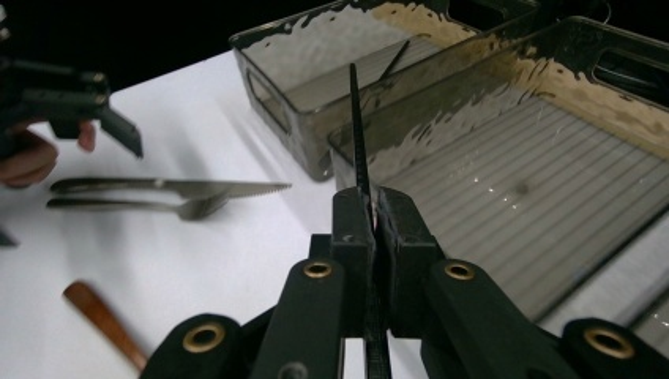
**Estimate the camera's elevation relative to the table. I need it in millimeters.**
It's 221 mm up.

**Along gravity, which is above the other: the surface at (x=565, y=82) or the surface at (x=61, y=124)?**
The surface at (x=61, y=124) is higher.

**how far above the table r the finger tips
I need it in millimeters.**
The drop is 130 mm.

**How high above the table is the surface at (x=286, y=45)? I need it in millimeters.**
It's 49 mm up.

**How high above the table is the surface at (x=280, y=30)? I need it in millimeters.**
It's 66 mm up.

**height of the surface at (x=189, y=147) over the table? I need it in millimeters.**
It's 0 mm up.

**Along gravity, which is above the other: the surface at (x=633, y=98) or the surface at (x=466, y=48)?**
The surface at (x=466, y=48) is higher.

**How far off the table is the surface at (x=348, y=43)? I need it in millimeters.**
It's 24 mm up.

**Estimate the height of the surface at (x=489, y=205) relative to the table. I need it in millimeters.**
It's 0 mm up.

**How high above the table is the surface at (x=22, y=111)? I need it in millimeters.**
Its height is 103 mm.

